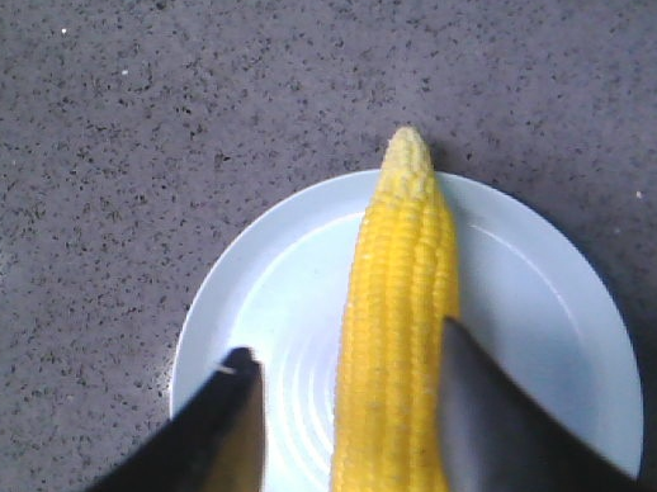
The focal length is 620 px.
So how far away from us is point (486, 42) in this picture, in mm? Reply in plain English.
Along the camera's viewing axis, point (486, 42) is 285 millimetres out.

Work out how far point (78, 212) is from the camera's viewpoint. [mm] Reply in plain English.
From the viewpoint of this photo, point (78, 212) is 315 millimetres away.

how far is it point (58, 299) to point (78, 363)
[mm] Reply in plain English.
A string stretched from point (58, 299) to point (78, 363) would measure 33 millimetres.

For this image, is point (58, 299) less than 600 millimetres away from the camera?
yes

Let me know the depth of point (435, 32). [mm] Reply in plain English.
Measured from the camera, point (435, 32) is 291 millimetres away.

